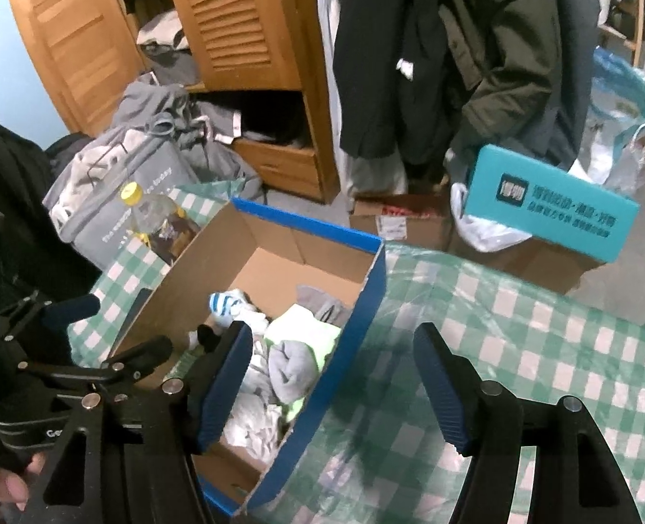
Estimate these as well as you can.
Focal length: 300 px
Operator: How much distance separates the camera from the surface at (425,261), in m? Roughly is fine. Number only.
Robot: 0.39
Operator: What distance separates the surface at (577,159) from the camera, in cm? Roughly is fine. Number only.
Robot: 37
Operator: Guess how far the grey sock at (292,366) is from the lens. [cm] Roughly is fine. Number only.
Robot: 28
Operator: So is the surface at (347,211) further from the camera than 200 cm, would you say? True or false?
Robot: false
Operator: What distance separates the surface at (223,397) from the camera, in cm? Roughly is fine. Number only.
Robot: 9
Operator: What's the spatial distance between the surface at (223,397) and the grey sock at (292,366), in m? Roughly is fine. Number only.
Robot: 0.20
